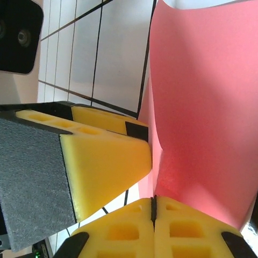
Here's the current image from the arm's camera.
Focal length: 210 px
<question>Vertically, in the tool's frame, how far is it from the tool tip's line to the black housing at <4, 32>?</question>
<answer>6.9 centimeters up.</answer>
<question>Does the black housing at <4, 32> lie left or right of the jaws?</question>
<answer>Left.</answer>
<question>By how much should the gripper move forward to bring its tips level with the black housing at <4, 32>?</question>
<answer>About 5.6 centimeters.</answer>
